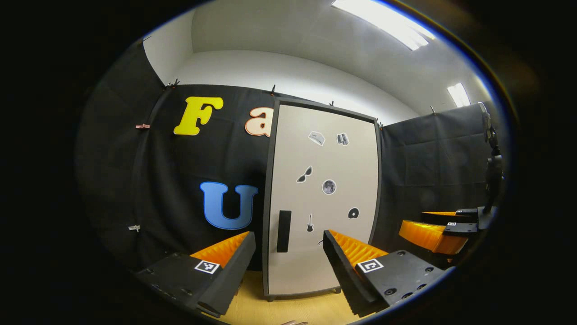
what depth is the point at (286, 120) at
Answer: Roughly 15.3 in from the viewpoint.
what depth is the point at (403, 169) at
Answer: Roughly 28.9 in from the viewpoint.
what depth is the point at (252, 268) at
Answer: Roughly 25.1 in from the viewpoint.
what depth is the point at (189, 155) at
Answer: Roughly 25.1 in from the viewpoint.
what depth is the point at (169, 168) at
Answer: Roughly 22.8 in from the viewpoint.
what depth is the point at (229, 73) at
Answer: Roughly 31.2 in from the viewpoint.
